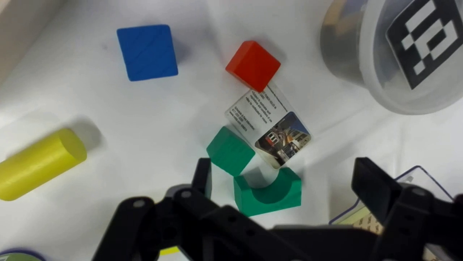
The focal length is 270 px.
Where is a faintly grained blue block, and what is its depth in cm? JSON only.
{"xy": [148, 53], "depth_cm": 15.9}
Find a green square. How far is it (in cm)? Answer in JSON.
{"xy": [230, 151], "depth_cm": 22.3}
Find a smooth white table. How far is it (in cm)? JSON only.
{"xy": [152, 119], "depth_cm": 22.9}
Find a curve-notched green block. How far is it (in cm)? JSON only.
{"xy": [269, 197], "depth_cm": 25.7}
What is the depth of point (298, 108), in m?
0.26
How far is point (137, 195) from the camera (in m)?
0.25
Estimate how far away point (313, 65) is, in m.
0.25
